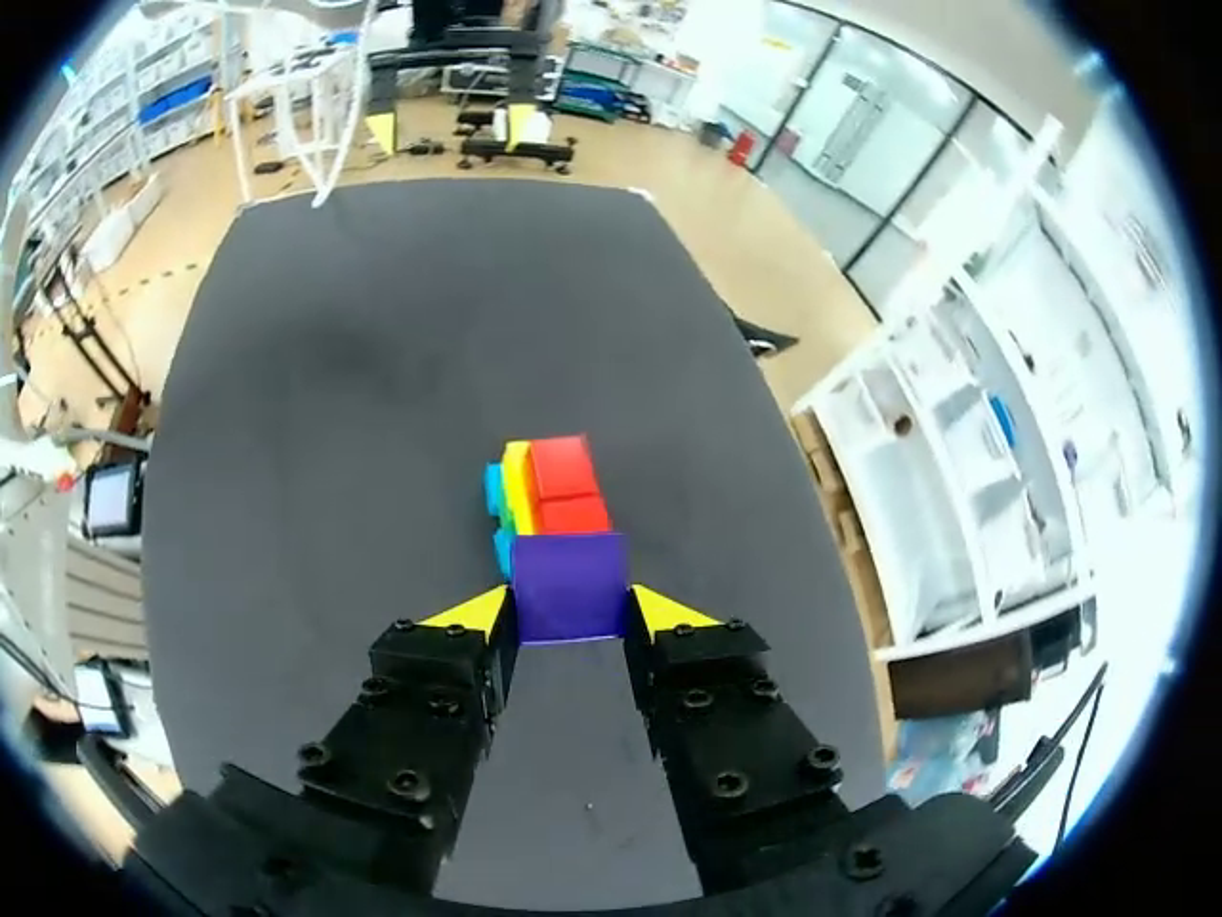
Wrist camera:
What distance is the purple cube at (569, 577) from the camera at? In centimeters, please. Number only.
11.2
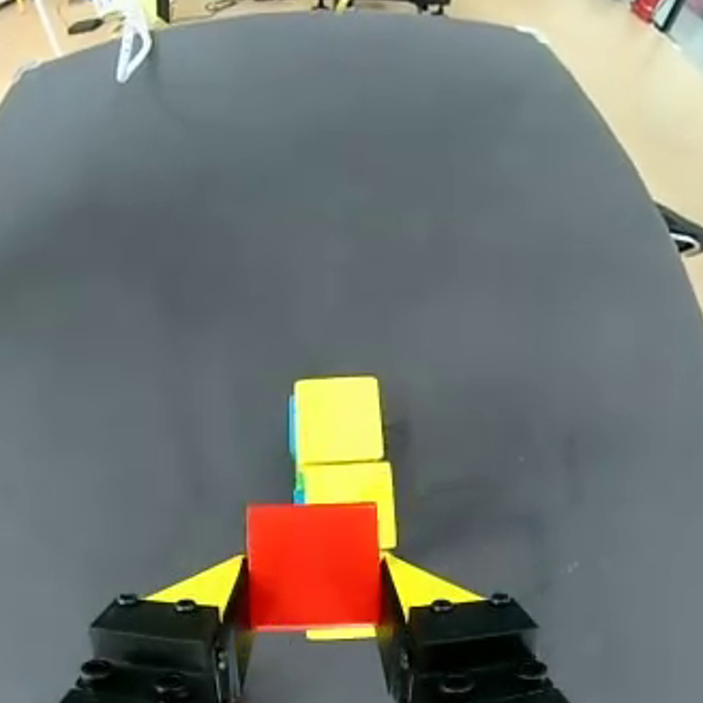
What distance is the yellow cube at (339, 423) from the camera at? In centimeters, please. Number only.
15.7
